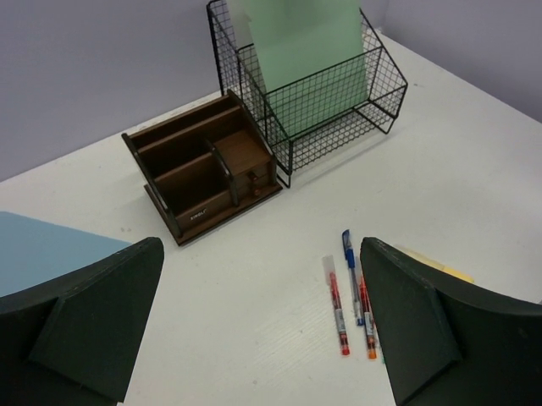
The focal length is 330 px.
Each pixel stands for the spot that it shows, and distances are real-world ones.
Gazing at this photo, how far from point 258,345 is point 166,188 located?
255 mm

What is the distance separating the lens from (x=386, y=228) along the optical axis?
0.54 metres

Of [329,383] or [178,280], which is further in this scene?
[178,280]

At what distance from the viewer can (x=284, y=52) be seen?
1.725 feet

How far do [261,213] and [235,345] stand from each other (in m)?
0.21

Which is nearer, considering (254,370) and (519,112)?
(254,370)

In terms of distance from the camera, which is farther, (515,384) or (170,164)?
(170,164)

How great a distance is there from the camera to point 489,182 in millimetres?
586

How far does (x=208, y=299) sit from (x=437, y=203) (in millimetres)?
408

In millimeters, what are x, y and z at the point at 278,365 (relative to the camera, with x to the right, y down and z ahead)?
(6, 204, 423)

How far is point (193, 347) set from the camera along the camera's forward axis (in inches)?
17.22

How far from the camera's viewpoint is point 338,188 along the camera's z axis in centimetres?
58.4

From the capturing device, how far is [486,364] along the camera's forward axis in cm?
6.2

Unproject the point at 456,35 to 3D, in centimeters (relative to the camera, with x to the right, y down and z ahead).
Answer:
(43.3, -40.5, 77.1)

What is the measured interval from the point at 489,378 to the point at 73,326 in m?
0.10

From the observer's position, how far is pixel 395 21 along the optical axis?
2.931ft

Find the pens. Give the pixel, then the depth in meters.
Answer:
(354, 287), 0.478 meters

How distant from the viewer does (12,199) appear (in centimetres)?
58.1
